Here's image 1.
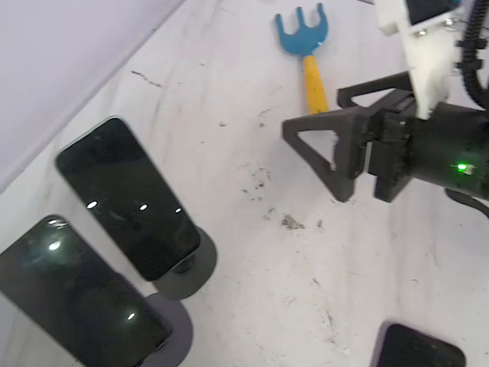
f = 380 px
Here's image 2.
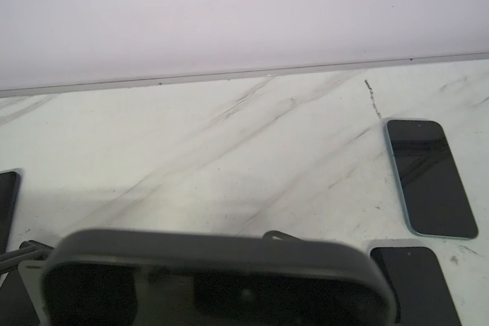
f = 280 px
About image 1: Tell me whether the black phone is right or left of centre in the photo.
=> Left
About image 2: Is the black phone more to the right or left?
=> Right
